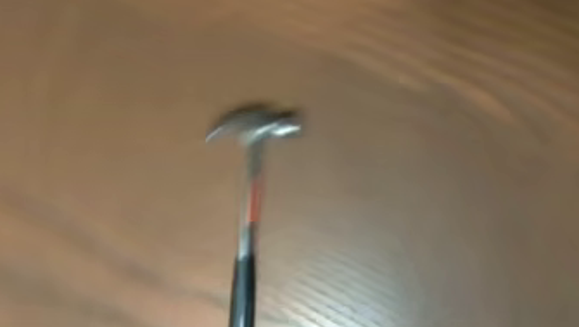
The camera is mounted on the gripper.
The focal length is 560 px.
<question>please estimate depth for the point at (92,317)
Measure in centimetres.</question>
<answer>43.4 cm</answer>
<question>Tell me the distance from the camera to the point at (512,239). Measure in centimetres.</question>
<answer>36.0 cm</answer>
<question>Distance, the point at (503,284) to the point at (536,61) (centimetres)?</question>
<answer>14.5 cm</answer>
